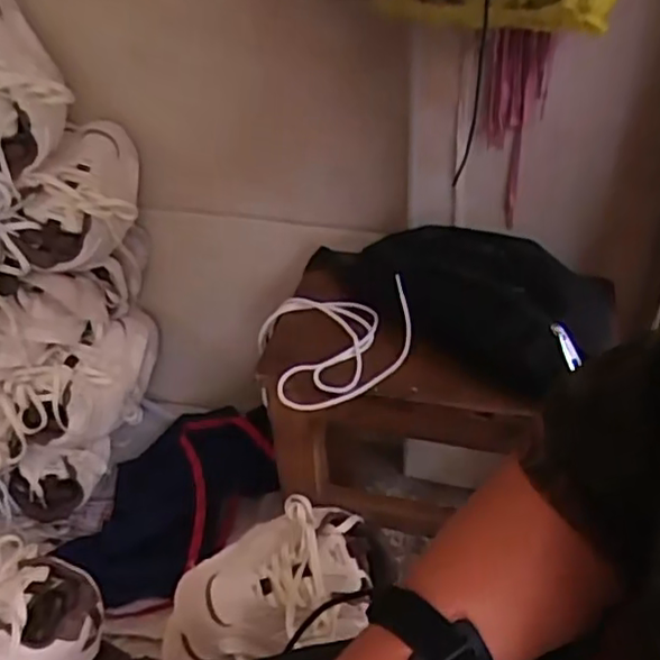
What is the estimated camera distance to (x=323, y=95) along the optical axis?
2.738 ft

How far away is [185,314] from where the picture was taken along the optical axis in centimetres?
114.4

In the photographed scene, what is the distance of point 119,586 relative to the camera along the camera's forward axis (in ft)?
3.111

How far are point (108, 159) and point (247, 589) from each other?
21.48 inches

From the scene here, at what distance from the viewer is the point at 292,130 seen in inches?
36.74

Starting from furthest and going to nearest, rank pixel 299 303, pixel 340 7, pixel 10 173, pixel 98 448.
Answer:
1. pixel 98 448
2. pixel 10 173
3. pixel 299 303
4. pixel 340 7

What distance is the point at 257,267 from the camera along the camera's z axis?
1033mm

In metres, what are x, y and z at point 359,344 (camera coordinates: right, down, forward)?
(0.028, 0.013, 0.674)

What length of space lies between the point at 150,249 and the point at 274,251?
197 mm

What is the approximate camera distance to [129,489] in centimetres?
100.3

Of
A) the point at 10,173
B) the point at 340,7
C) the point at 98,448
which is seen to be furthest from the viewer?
the point at 98,448

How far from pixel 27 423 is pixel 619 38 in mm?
782

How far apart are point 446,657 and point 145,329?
78.4cm

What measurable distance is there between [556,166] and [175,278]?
1.977 ft

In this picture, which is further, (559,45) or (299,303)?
(299,303)

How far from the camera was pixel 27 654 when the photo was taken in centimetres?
67.1

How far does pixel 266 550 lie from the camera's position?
0.709 m

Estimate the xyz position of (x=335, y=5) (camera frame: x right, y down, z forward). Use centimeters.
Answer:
(0.4, -27.6, 60.8)

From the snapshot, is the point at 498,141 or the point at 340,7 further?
the point at 498,141

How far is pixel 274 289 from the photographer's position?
105.2 cm

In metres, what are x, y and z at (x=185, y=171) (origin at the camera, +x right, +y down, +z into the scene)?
(-0.211, -0.233, 1.050)

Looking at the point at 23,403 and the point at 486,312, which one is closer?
the point at 486,312

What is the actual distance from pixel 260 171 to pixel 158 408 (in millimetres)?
446
